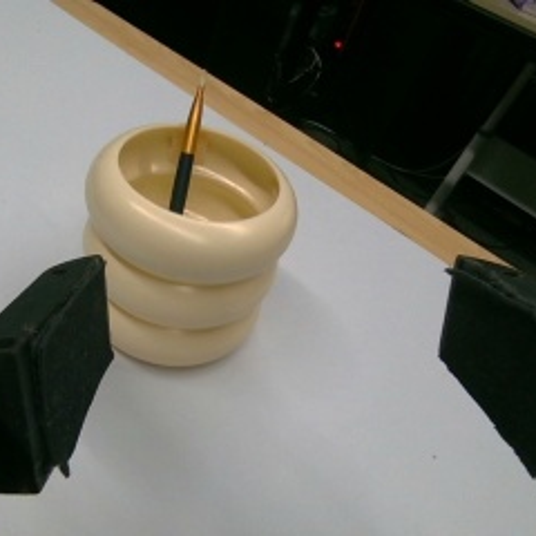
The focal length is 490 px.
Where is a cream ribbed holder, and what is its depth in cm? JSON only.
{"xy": [193, 260], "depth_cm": 20.8}
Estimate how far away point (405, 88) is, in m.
1.676
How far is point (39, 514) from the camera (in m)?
0.202
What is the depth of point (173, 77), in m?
0.569
